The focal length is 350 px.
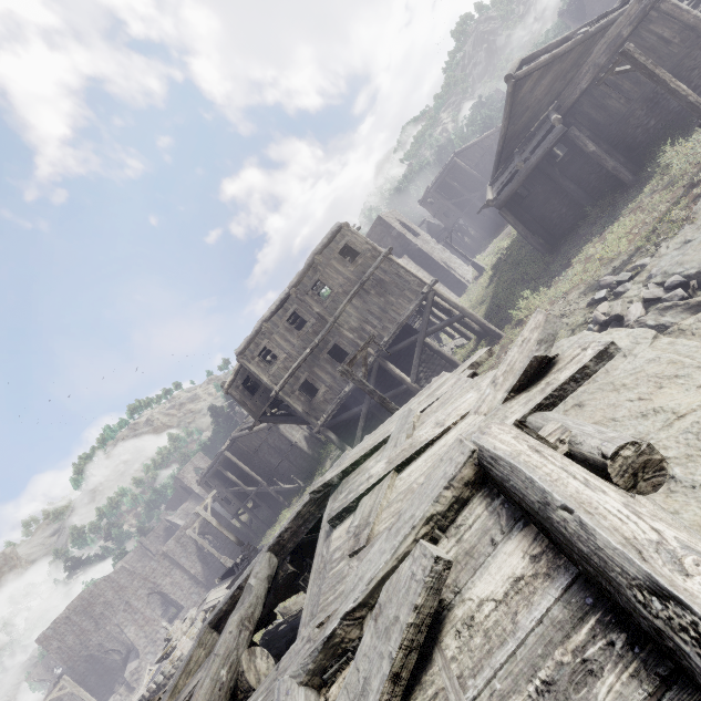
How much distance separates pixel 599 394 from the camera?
8.08 meters

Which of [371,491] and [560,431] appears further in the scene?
[371,491]

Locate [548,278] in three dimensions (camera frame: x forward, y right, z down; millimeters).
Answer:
(18026, 10058, -3663)

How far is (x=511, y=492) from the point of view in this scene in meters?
2.02

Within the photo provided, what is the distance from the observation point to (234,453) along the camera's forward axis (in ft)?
132

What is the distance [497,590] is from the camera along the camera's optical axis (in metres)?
1.82

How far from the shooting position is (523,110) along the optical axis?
18.8m

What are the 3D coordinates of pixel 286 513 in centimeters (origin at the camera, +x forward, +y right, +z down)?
(3253, -592, 1495)

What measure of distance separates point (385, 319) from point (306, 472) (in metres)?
25.6

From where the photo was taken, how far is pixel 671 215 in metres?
11.7

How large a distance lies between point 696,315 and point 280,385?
15.5 m

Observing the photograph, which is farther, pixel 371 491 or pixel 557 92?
pixel 557 92

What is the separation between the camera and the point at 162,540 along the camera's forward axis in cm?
6345

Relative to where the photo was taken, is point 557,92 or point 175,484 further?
point 175,484

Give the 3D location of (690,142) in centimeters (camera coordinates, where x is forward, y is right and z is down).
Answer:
(1389, 1328, -814)

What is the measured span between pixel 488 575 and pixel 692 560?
98 centimetres

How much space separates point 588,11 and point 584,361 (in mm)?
72386

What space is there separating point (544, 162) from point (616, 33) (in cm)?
538

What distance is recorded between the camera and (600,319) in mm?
11206

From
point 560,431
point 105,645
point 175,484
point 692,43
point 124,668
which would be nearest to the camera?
point 560,431

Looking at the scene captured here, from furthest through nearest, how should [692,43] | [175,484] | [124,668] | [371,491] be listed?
[175,484] → [124,668] → [692,43] → [371,491]

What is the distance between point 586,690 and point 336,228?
18.9m

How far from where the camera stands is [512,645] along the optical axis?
5.27ft
